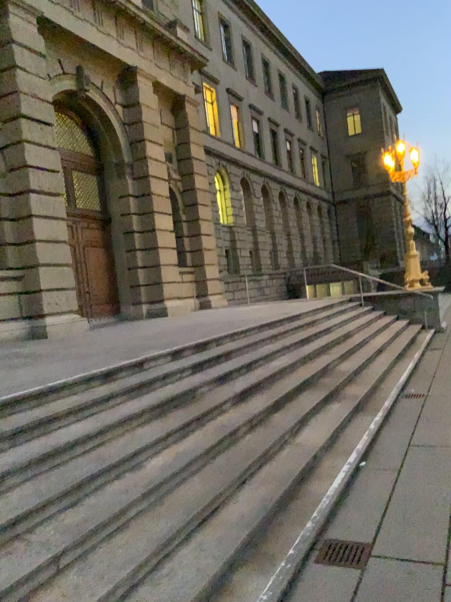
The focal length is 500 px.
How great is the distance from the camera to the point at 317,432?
15.6 feet

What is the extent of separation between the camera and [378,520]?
3.52 meters

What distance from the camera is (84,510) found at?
2.95 m

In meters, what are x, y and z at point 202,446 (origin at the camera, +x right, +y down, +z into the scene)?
(-0.17, 1.18, 3.89)

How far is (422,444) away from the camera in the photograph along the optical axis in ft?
15.9

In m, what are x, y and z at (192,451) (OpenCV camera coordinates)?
(-0.24, 1.19, 3.79)

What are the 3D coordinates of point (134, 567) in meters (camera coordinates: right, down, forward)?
(-0.46, 1.39, 2.56)

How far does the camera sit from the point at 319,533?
3402 mm

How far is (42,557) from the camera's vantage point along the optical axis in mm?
2520

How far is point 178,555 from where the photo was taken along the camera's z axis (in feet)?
9.09

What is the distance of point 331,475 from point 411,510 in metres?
0.75

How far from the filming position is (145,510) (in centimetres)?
312

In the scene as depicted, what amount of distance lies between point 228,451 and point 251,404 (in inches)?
33.7

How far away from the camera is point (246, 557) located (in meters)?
2.97
